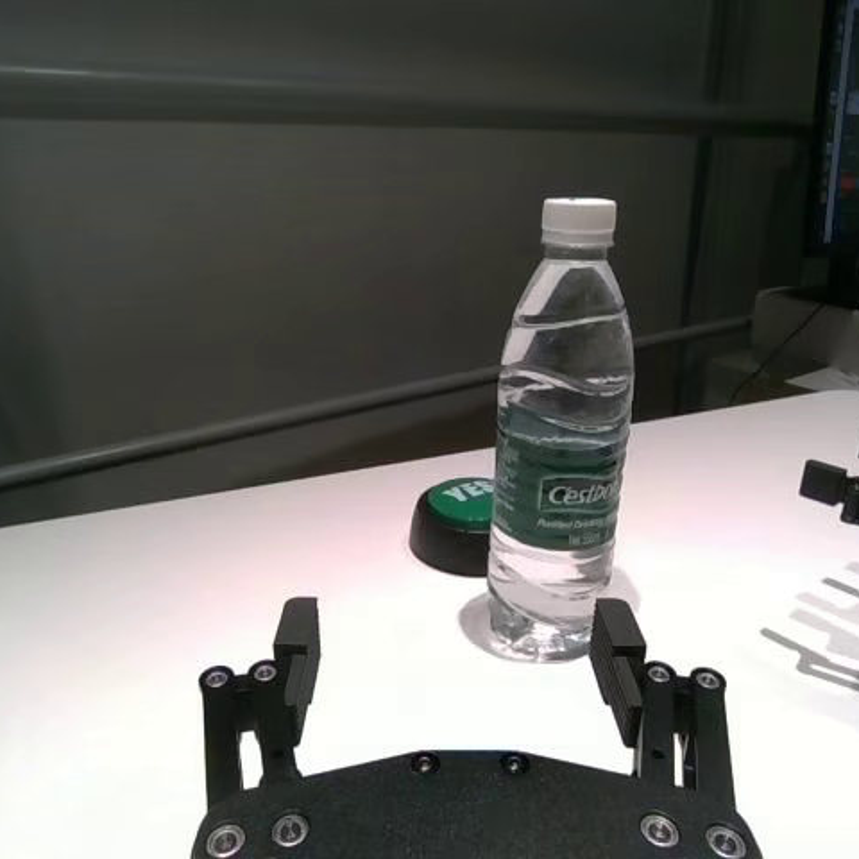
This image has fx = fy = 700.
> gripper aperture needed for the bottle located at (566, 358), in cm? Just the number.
6
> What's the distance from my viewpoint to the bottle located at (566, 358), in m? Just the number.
0.33
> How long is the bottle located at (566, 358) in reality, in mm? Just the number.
240
